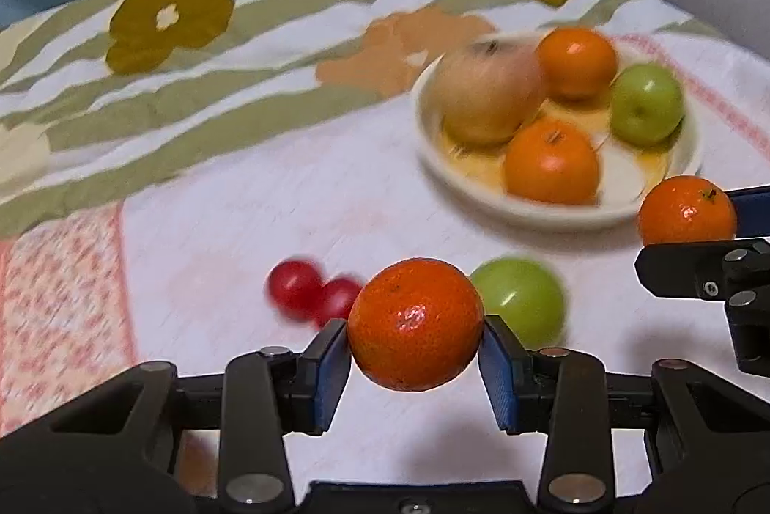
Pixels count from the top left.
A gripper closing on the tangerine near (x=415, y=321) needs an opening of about 0.04 m.
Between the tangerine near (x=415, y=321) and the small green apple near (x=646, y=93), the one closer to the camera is the tangerine.
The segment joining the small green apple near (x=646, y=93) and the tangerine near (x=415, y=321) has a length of 0.26 m.
